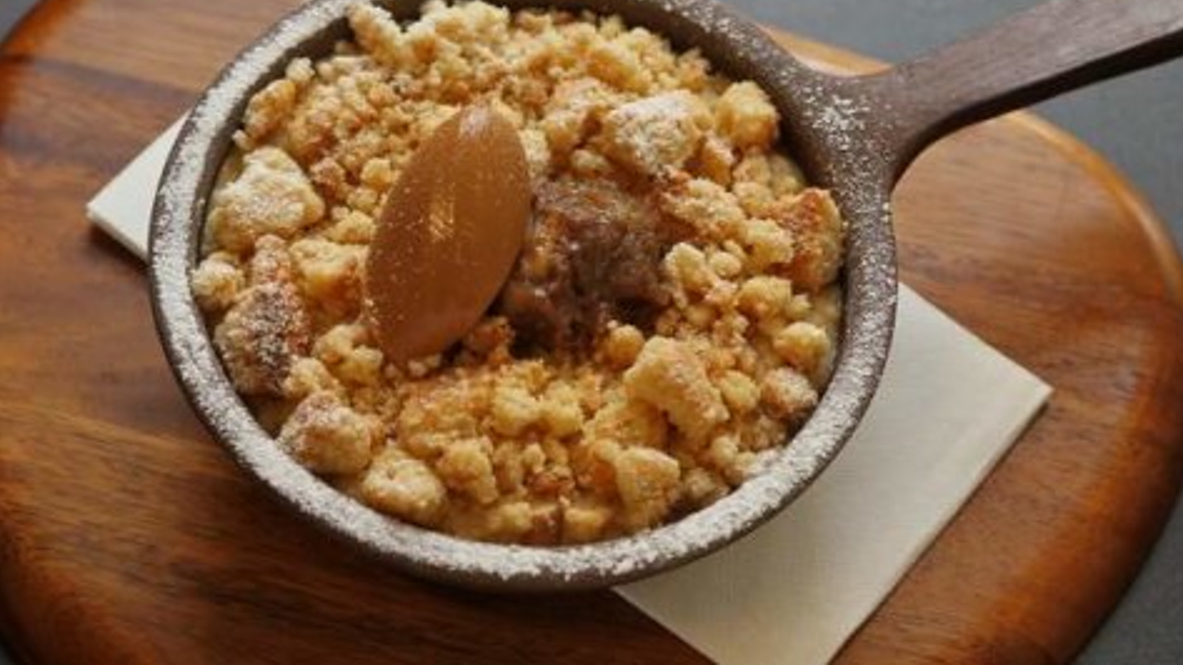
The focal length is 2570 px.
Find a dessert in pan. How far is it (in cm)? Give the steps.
Location: (518, 271)
Endpoints: (208, 216), (834, 331)
Apparent size = √((834 − 208)² + (331 − 216)²) = 636 px
Physical size ≈ 13.0 cm
Depth = focal length × physical size ÷ apparent size = 2570 × 13.0 ÷ 636 = 52.5 cm
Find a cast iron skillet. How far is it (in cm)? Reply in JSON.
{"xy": [811, 123], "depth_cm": 54.9}
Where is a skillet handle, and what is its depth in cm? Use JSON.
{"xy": [1101, 33], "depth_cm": 56.5}
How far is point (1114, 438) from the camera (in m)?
0.57
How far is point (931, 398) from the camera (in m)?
0.57
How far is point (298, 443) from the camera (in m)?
0.50
